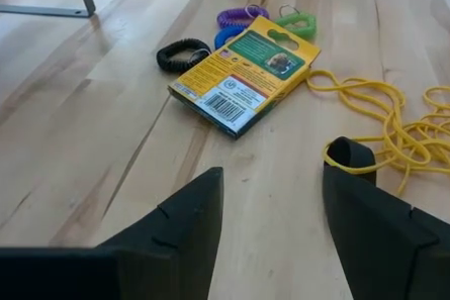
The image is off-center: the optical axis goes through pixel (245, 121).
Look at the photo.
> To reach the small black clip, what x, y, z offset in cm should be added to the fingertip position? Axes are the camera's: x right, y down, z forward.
[5.1, 0.1, 8.4]
